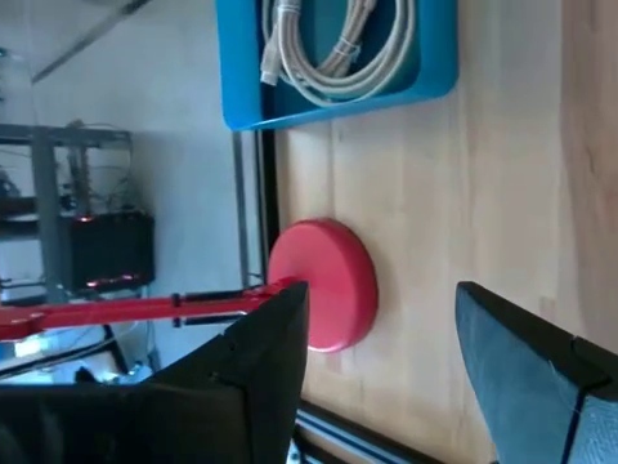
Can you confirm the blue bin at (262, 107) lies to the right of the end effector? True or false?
False.
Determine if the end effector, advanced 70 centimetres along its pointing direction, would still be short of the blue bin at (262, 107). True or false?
False.
